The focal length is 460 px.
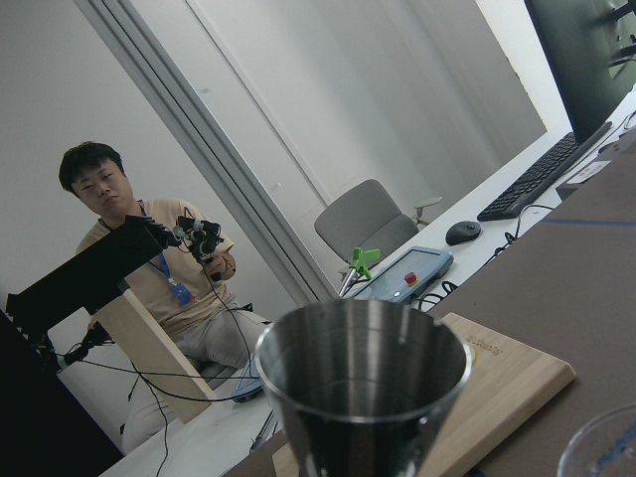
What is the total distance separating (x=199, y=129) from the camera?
63.8 cm

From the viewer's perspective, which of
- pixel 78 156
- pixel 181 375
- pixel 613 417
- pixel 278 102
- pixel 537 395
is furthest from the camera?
pixel 278 102

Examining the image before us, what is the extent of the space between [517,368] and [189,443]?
3.013 ft

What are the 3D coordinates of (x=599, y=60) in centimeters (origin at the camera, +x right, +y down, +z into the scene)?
(57.2, -36.8, 93.5)

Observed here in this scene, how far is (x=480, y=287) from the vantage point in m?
0.735

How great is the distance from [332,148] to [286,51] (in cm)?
60.1

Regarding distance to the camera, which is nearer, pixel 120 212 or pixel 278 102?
pixel 120 212

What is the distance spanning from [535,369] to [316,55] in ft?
8.218

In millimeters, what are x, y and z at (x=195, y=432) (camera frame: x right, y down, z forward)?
(-315, 491, 1182)

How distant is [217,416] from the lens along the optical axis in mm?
1185

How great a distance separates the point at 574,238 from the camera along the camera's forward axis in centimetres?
68.8

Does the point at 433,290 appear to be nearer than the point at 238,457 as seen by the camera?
No

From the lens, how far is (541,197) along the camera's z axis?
45.53 inches

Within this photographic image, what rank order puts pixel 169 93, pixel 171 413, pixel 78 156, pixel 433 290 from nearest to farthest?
1. pixel 169 93
2. pixel 433 290
3. pixel 171 413
4. pixel 78 156

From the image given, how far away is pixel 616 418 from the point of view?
0.170 metres

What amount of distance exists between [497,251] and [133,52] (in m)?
0.696

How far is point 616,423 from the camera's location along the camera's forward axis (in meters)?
0.169

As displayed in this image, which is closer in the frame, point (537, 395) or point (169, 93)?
point (537, 395)

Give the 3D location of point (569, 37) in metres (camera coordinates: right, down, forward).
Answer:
(0.479, -0.389, 0.877)

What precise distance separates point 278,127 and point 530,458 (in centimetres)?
239.1

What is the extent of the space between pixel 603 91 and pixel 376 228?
143.4 cm

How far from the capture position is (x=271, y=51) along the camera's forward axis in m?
2.594

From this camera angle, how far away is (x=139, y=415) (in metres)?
1.437
